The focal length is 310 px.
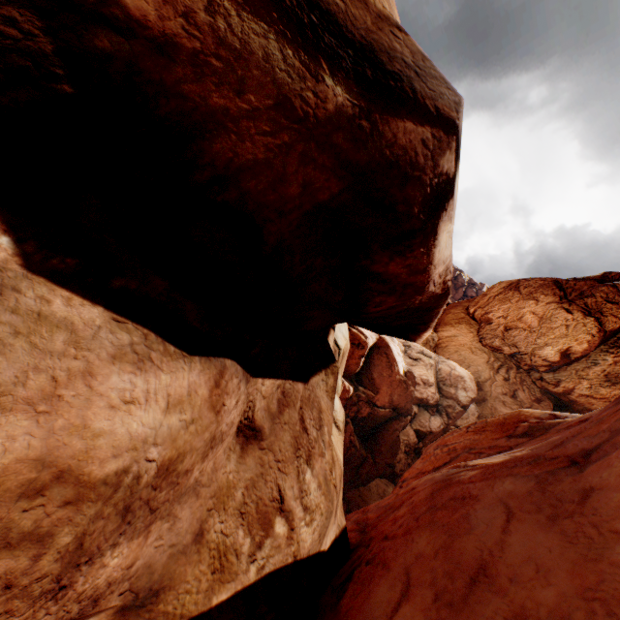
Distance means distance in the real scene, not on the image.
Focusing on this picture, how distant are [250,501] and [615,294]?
135ft

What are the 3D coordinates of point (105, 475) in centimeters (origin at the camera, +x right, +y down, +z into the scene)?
(-113, 91, 171)

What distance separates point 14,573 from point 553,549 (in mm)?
3809

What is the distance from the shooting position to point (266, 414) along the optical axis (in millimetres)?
3932

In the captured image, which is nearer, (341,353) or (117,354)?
(117,354)

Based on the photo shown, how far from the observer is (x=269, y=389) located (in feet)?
13.1

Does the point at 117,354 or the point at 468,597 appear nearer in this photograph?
the point at 117,354

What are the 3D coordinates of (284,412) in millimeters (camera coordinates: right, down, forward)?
(-342, 1363, 4133)

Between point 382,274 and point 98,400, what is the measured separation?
2.44m

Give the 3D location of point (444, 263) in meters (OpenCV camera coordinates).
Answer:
(1.45, -0.50, 3.36)

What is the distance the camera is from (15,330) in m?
1.57

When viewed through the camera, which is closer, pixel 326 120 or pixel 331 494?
pixel 326 120

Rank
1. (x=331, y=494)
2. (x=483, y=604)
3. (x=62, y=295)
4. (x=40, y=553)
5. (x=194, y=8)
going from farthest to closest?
(x=331, y=494) > (x=483, y=604) > (x=62, y=295) > (x=194, y=8) > (x=40, y=553)

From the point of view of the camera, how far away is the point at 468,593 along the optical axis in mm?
2691

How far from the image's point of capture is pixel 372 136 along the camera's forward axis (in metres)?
2.26

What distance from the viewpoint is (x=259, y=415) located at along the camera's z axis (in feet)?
12.6

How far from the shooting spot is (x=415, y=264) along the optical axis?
2.95 metres

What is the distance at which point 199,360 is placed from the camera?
2.54m

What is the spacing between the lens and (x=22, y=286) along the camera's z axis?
169cm

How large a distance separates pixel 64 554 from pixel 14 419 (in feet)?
2.37

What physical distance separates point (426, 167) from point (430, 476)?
6639 mm

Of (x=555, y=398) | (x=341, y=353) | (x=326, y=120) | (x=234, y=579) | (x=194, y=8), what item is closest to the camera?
(x=194, y=8)

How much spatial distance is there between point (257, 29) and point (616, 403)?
7.50 m
